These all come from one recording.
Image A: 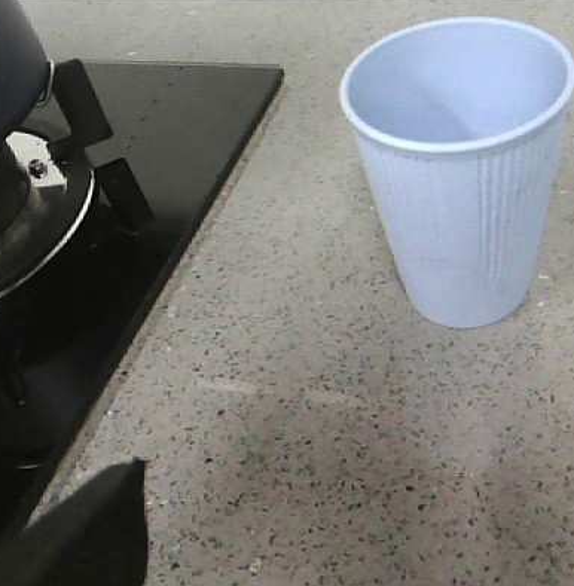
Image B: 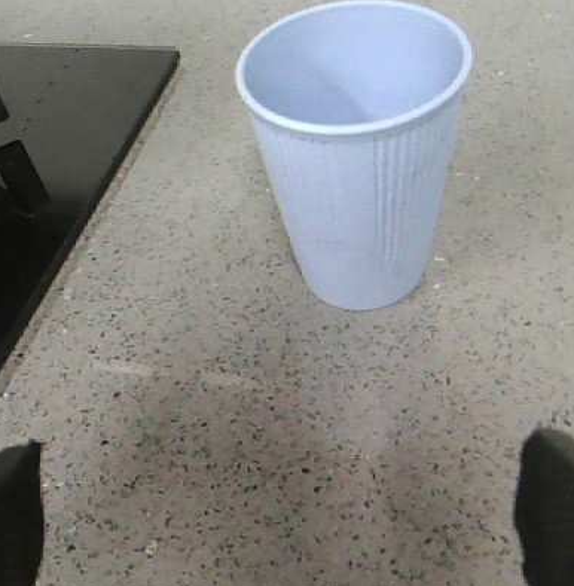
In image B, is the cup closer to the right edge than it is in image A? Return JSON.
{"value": "no"}

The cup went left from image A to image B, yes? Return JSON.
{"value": "yes"}

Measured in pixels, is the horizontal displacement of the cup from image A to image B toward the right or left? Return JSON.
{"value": "left"}

